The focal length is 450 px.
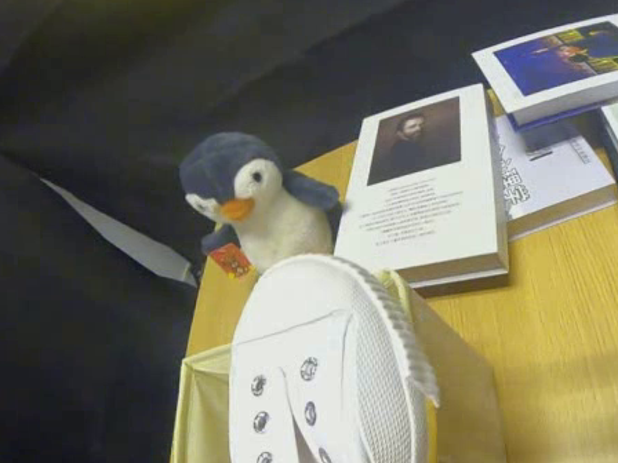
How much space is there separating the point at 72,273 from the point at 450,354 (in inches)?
35.01

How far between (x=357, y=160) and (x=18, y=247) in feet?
2.441

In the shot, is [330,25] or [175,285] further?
[175,285]

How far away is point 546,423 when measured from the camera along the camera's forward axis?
0.929ft

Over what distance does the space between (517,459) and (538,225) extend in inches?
9.64

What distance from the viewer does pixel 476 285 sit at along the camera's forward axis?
1.315 feet

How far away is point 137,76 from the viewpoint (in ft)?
2.404

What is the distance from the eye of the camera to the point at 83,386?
2.631 feet

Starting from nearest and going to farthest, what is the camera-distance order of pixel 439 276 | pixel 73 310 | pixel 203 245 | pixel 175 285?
pixel 439 276
pixel 203 245
pixel 73 310
pixel 175 285

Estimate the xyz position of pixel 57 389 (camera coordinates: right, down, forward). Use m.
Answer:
(-0.520, 0.319, 0.757)

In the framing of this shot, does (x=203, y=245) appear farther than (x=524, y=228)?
Yes

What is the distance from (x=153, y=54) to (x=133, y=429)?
2.734ft

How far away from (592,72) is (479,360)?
33.7cm

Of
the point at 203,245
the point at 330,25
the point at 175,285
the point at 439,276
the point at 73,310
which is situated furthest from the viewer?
the point at 175,285

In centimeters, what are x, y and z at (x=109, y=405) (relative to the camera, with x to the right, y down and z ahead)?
(-43.4, 38.4, 81.9)

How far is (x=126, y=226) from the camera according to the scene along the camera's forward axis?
107.4 cm

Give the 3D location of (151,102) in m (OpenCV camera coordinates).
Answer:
(-0.295, -0.285, 0.778)

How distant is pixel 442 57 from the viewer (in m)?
0.644

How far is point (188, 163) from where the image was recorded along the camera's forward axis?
45.6 cm

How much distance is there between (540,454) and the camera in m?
0.271

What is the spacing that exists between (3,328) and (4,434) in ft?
0.759

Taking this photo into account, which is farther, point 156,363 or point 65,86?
point 156,363

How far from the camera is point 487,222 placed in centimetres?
35.5
